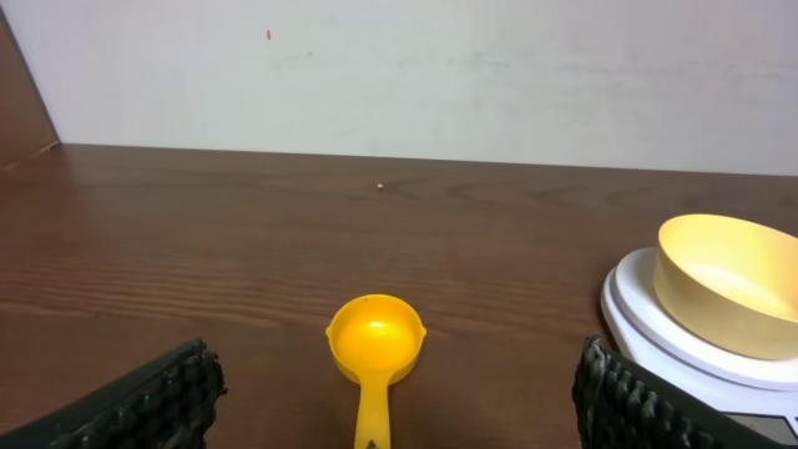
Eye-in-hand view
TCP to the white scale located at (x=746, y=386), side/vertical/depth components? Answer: 22.0 cm right / 13.2 cm down / 11.4 cm forward
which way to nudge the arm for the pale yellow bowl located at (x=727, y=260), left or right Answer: Right
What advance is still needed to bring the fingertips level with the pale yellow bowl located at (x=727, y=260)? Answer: 20.2 cm
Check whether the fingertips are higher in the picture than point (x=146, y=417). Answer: Yes
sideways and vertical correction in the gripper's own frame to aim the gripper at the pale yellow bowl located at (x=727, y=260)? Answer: 25.7 cm right / 9.1 cm down
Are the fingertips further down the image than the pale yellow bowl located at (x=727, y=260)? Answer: Yes
